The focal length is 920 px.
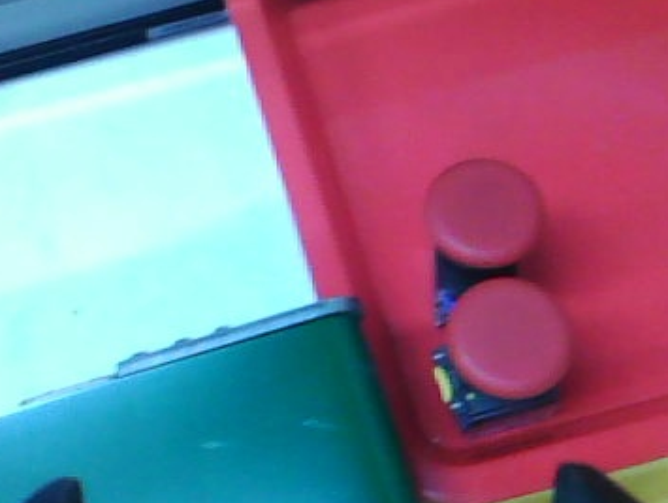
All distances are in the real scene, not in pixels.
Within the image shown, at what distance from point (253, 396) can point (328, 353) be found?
0.088ft

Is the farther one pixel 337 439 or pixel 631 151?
pixel 631 151

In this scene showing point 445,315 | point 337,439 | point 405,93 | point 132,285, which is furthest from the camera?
point 405,93

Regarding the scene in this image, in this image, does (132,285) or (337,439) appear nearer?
(337,439)

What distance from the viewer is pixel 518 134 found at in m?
0.389

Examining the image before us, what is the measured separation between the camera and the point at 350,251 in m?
0.355

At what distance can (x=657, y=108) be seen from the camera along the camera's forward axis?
1.274 feet

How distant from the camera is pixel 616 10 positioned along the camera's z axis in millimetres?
408

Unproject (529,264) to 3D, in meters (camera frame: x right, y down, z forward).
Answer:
(0.077, 0.005, 0.366)

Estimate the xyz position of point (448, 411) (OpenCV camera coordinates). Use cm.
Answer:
(4.3, 6.0, 34.4)

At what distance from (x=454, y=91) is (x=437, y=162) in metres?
0.035

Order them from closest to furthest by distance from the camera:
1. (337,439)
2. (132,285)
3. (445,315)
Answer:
(337,439)
(445,315)
(132,285)

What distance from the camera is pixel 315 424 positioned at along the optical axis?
27.9 cm

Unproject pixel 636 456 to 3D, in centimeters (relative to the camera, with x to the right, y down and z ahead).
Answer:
(9.9, 6.7, 30.5)

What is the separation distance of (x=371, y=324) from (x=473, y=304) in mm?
65

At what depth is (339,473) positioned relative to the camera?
0.273 meters

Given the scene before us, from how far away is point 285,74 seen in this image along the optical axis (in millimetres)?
378

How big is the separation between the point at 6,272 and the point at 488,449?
0.207 metres

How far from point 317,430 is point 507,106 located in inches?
7.11

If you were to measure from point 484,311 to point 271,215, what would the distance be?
0.430ft

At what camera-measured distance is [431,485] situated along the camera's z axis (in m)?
0.306

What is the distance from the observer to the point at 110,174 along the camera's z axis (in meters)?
0.396

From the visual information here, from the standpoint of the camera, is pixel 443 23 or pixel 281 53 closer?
pixel 281 53
